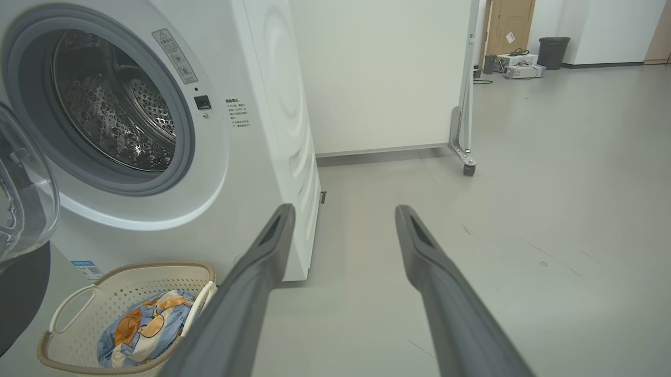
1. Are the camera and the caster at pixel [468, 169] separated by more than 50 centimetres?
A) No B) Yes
B) Yes
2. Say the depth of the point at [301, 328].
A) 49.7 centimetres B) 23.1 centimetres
A) 49.7 centimetres
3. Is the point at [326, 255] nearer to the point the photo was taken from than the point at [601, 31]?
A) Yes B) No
A) Yes
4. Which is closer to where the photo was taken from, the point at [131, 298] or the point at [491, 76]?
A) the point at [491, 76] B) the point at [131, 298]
B) the point at [131, 298]
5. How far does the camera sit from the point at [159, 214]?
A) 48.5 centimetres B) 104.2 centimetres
A) 48.5 centimetres
